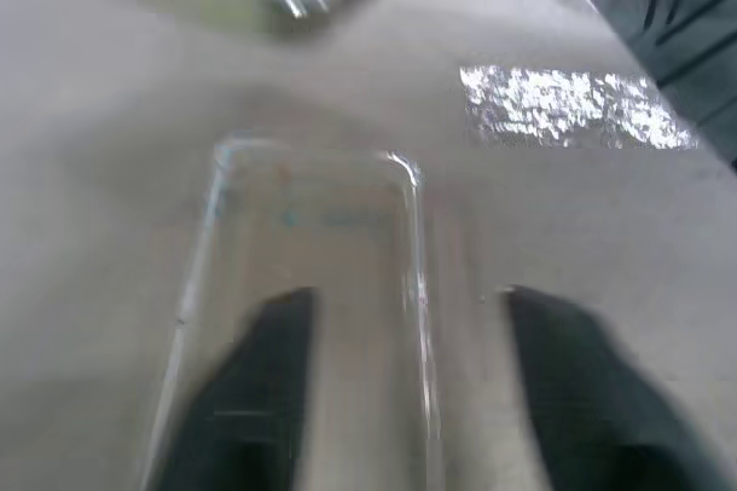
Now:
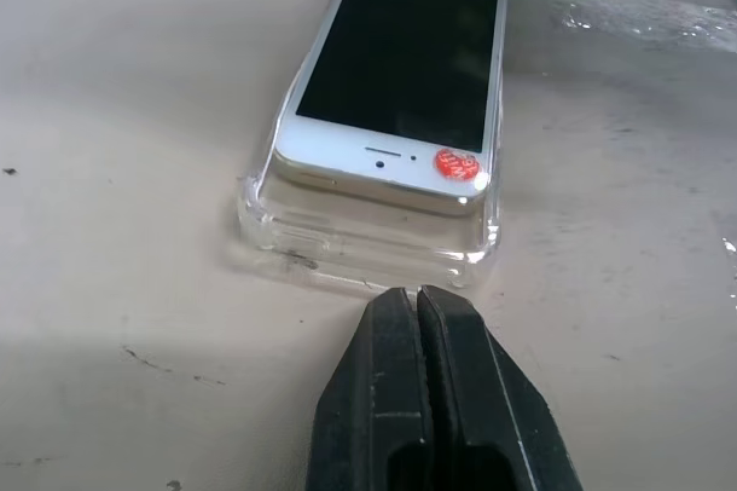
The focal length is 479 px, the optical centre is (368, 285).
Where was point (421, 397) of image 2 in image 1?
on the gripper
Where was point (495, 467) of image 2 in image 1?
on the gripper
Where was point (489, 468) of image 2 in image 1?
on the gripper
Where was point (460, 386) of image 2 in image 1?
on the gripper
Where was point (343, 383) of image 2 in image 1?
on the gripper
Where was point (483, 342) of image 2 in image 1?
on the gripper
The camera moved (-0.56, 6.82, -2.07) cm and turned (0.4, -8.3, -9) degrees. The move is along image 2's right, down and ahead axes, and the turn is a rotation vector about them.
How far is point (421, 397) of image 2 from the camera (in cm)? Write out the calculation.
In image 1: it moves with the camera, so can't triangulate
Estimated depth ≈ 6.3 cm
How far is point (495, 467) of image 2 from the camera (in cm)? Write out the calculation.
In image 1: it moves with the camera, so can't triangulate
Estimated depth ≈ 5.7 cm
